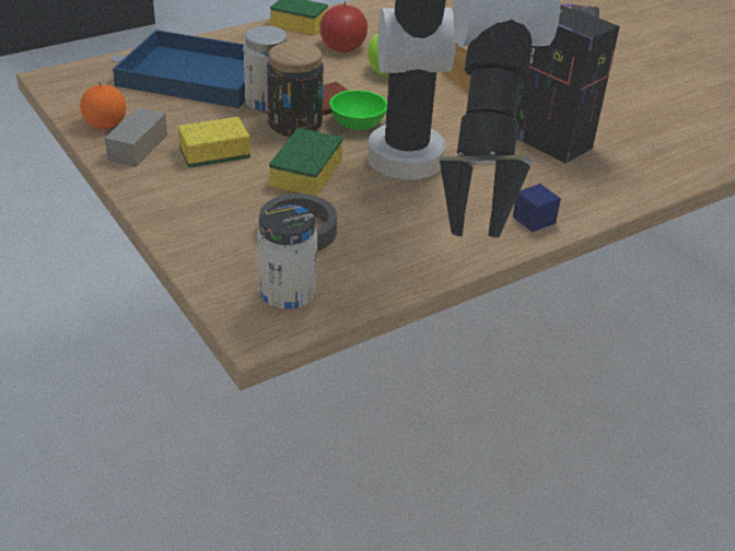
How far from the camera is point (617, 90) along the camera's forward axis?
1556mm

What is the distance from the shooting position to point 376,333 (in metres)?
1.106

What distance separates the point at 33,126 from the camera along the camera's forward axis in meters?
2.774

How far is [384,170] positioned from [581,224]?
0.271m

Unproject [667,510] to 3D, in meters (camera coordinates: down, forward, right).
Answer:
(0.431, 1.796, 0.551)

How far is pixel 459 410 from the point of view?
1.968 meters

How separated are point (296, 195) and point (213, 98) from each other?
1.022ft

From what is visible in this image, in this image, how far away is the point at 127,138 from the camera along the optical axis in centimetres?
130.5

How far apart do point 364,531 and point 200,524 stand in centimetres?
29.3

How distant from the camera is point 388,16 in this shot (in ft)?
3.963

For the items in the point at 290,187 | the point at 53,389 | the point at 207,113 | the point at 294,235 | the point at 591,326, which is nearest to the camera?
the point at 294,235

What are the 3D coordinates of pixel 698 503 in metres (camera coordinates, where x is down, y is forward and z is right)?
(0.422, 1.812, 0.612)

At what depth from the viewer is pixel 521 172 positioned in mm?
926

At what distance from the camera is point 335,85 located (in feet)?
4.945

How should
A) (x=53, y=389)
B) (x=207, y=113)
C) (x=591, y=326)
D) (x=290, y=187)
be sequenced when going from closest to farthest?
(x=290, y=187) < (x=207, y=113) < (x=53, y=389) < (x=591, y=326)

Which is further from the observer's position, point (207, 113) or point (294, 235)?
point (207, 113)

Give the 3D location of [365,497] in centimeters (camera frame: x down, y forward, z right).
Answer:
(41.0, 178.1, -0.3)

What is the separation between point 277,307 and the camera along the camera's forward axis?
1.090 m

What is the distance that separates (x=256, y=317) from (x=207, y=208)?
228 mm

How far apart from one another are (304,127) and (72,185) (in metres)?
1.351

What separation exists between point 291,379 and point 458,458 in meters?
0.388
